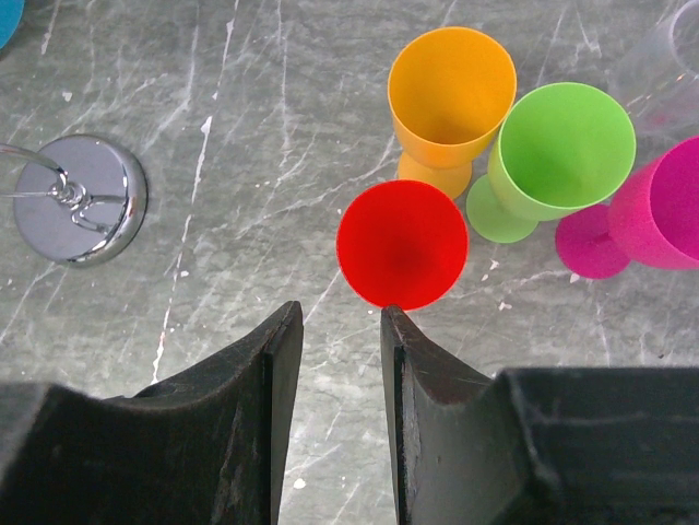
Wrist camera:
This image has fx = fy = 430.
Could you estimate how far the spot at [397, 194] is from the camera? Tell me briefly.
Roughly 11.3 in from the viewpoint.
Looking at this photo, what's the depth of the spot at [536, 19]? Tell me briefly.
Around 17.8 in.
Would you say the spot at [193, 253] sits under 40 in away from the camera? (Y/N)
Y.
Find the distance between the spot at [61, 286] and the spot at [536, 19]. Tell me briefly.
Estimated: 23.2 in.
